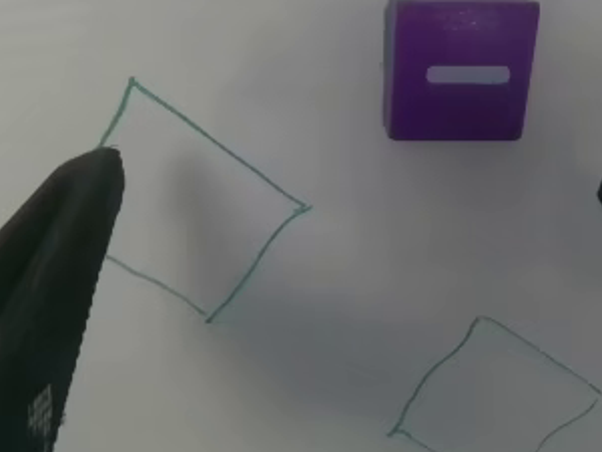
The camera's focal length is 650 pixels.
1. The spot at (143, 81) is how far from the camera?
15.1 cm
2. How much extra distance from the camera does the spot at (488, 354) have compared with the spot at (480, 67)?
5.4 cm
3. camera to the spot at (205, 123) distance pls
15.6 cm
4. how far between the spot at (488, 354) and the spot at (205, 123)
10.3 cm
